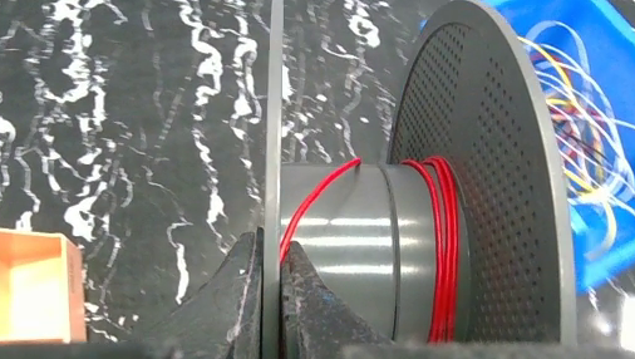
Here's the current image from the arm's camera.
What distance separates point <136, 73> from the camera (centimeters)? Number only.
55.6

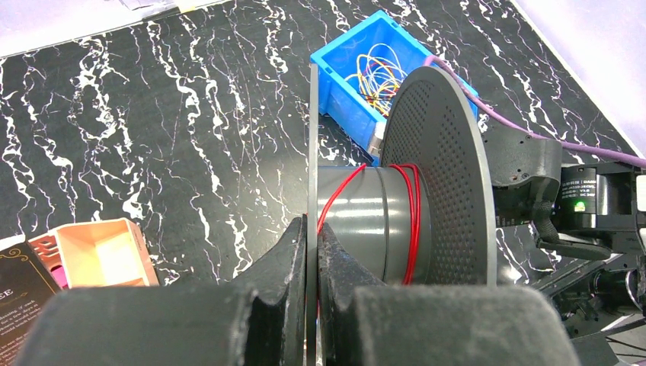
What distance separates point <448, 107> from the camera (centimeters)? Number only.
14.7

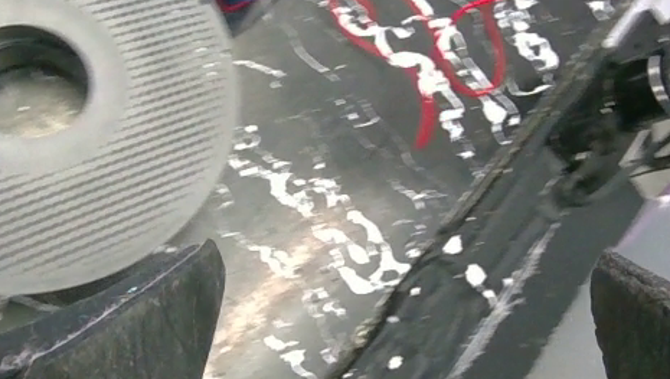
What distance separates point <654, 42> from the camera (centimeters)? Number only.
56.2

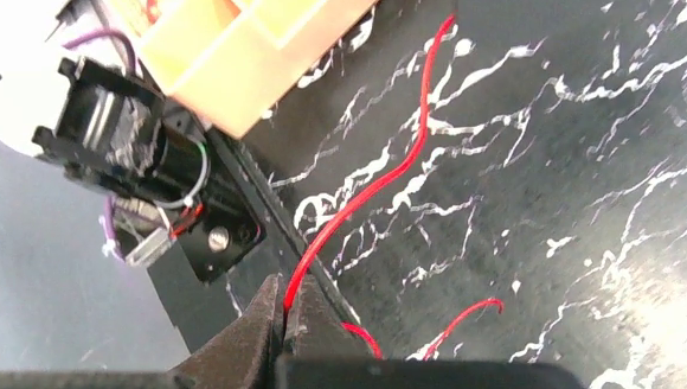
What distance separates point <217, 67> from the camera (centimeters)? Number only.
37.7

